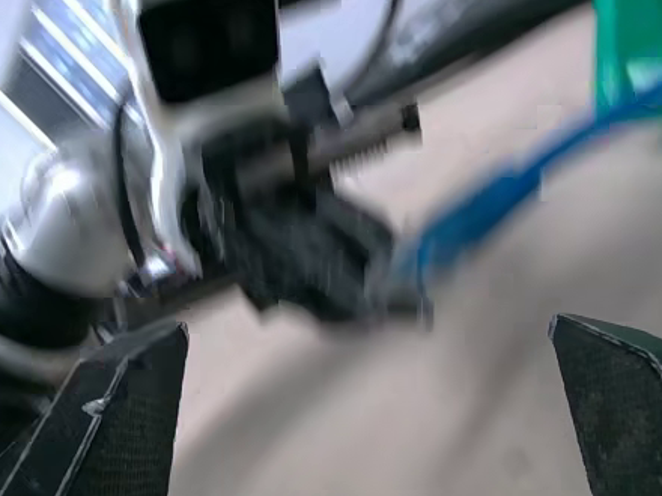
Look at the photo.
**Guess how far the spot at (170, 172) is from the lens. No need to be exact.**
Estimated at 19 centimeters.

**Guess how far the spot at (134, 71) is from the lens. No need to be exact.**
Estimated at 18 centimeters.

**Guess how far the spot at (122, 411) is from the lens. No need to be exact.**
Estimated at 7 centimeters.

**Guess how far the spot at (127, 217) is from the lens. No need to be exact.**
Estimated at 26 centimeters.

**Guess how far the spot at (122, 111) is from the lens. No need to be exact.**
Estimated at 25 centimeters.

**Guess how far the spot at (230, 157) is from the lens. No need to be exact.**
Estimated at 18 centimeters.

